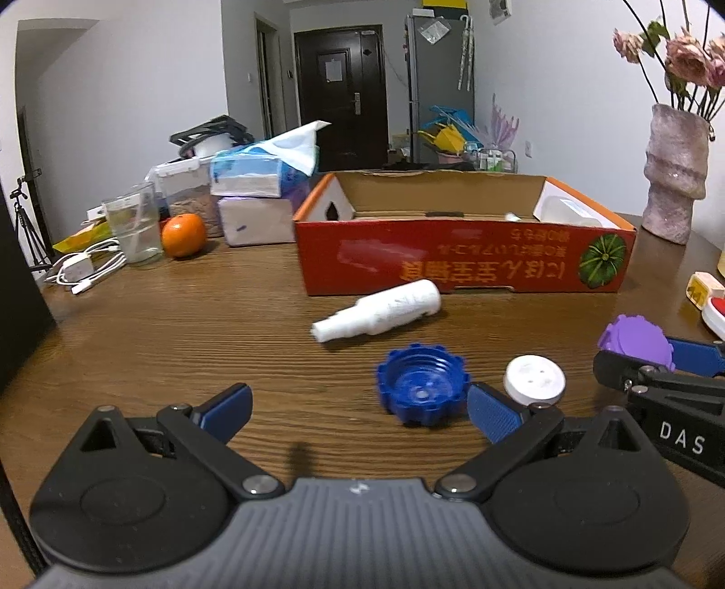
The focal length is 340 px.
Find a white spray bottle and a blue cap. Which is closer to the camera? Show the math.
White spray bottle: at (379, 311), depth ~ 24.3 cm
Blue cap: at (422, 385), depth ~ 20.4 cm
Depths: 20.4 < 24.3
Answer: blue cap
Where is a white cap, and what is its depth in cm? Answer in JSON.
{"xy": [535, 379], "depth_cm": 19.1}
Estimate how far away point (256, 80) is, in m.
2.702
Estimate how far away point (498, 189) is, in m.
0.456
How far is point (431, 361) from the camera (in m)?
0.211
